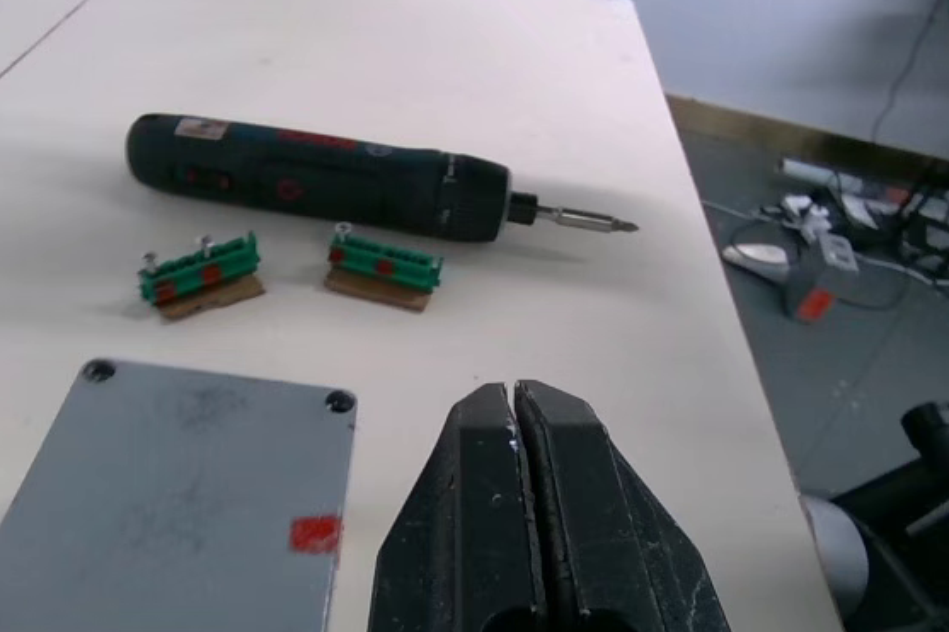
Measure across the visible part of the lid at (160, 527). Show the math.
True size ~ 6.8 cm
Edges: (11, 508), (334, 550)
Size in the image = sqrt((334 - 11)**2 + (550 - 508)**2) = 326 px
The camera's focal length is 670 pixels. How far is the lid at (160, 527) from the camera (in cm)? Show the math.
Depth = focal length * true size / size in the image = 670 * 6.8 / 326 = 14.0 cm
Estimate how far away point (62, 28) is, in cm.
40.0
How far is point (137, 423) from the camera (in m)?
0.16
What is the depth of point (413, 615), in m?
0.06
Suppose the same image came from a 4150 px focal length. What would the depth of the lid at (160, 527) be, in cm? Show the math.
Depth = focal length * true size / size in the image = 4150 * 6.8 / 326 = 86.6 cm
